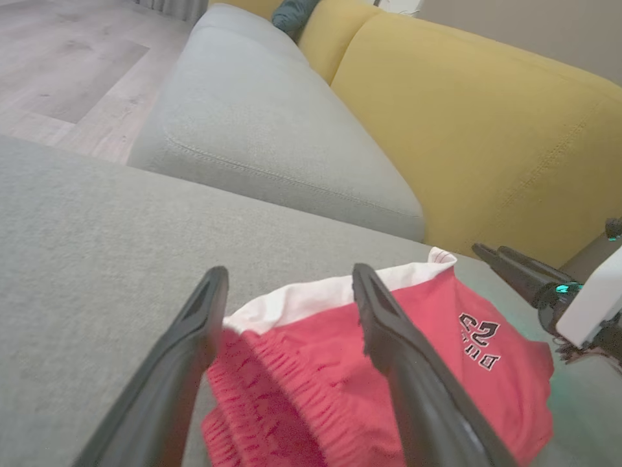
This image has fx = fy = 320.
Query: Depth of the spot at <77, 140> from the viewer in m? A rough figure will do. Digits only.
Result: 0.91
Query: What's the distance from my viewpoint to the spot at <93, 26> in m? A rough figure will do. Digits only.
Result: 1.80
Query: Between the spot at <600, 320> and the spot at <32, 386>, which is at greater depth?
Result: spot at <600, 320>
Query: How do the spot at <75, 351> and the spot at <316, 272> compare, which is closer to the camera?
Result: spot at <75, 351>
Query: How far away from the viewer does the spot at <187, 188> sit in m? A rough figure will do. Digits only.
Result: 0.32
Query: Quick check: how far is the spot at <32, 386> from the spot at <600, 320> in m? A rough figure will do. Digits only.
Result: 0.33
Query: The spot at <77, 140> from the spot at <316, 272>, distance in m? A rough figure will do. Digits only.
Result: 1.01
